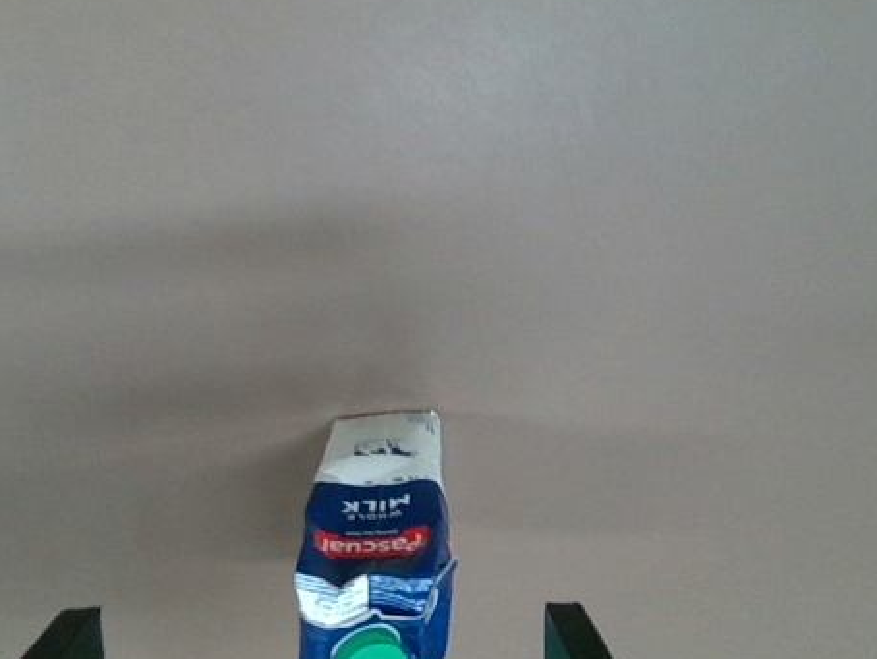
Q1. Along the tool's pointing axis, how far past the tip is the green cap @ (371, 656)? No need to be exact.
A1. approximately 0.16 m

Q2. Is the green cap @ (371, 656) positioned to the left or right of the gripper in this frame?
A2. right

